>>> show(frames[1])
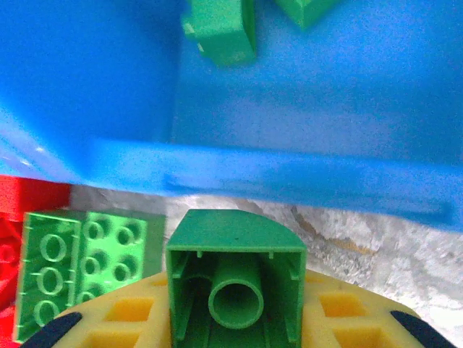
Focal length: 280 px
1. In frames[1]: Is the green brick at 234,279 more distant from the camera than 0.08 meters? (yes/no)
no
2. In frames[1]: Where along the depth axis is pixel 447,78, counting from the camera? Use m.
I'd estimate 0.112 meters.
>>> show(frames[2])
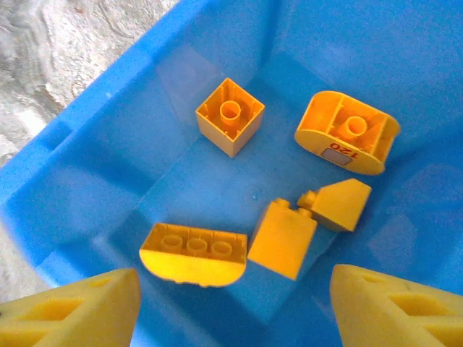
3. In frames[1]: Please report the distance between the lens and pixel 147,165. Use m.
Its depth is about 0.085 meters.
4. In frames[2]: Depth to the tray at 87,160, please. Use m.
Its depth is about 0.128 meters.
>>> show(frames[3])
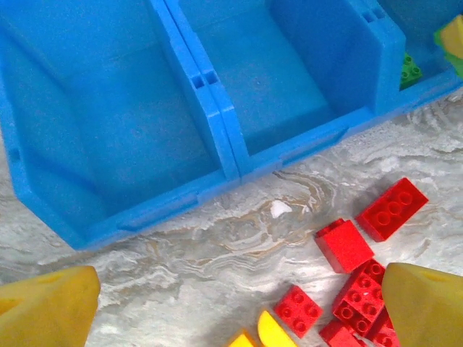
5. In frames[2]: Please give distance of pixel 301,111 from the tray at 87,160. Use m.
Best guess: 0.159 meters.
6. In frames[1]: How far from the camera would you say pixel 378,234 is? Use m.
I'd estimate 0.120 meters.
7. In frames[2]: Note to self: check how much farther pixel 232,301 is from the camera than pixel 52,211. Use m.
About 0.065 meters further away.
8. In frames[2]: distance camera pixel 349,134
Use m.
Its depth is about 0.181 meters.
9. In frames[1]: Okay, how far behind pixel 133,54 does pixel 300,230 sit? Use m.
0.022 meters behind.
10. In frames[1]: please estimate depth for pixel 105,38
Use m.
0.091 meters, roughly.
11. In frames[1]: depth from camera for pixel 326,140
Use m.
Looks like 0.125 meters.
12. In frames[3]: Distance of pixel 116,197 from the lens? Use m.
That's 0.301 meters.
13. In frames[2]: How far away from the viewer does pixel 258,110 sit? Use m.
Its depth is about 0.183 meters.
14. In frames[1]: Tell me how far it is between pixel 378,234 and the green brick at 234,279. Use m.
0.083 meters or so.
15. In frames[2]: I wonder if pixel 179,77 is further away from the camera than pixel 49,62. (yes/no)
no
